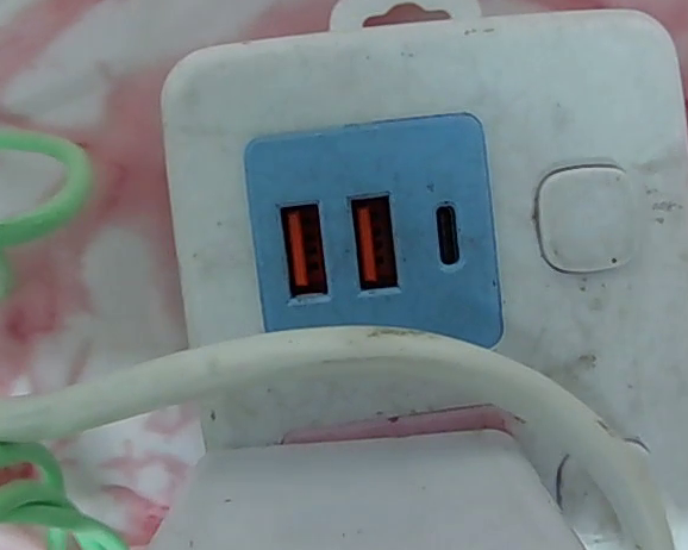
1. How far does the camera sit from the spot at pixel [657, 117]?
~4.3 in.
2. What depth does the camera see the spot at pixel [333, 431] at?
~4.5 in.
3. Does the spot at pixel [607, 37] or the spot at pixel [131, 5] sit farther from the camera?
The spot at pixel [131, 5].
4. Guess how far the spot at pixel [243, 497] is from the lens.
~3.7 in.
